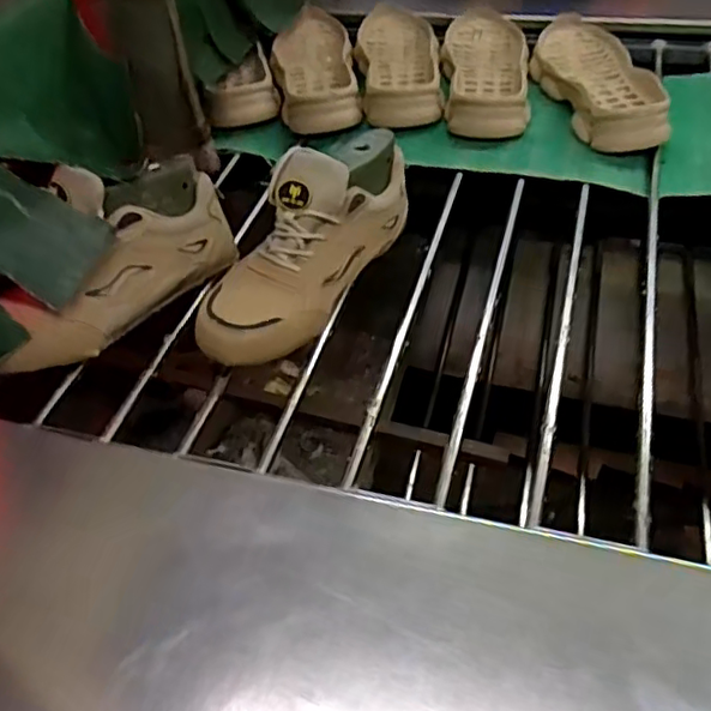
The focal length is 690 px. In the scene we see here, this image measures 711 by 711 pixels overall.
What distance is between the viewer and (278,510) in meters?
0.478

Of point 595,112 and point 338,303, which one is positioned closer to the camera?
point 338,303

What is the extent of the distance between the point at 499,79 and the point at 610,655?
724mm

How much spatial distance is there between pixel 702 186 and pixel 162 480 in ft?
2.089

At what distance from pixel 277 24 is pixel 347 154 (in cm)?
50.4

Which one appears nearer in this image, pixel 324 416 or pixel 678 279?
pixel 324 416

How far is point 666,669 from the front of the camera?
0.386m

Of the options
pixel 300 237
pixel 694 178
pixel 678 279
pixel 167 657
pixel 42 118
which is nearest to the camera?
pixel 167 657

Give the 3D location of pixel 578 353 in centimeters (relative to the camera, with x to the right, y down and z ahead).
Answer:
(33.0, -0.4, 102.1)

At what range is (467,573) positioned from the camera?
43.4 centimetres

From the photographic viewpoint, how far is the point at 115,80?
0.747 m

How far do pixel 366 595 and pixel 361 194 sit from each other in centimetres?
34.6

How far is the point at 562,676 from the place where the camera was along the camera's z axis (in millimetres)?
388

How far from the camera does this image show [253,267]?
0.617 meters

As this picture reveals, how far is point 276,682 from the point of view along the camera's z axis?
402 mm

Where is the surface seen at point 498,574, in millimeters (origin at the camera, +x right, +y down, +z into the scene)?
(89, 138, 432)

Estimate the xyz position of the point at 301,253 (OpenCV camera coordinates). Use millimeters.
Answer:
(-47, -88, 598)

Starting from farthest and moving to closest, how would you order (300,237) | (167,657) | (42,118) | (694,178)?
(694,178), (42,118), (300,237), (167,657)

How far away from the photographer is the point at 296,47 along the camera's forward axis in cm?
100.8

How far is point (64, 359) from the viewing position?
1.994 feet

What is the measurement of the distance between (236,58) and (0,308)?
54.5 centimetres

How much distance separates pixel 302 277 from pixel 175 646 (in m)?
0.308
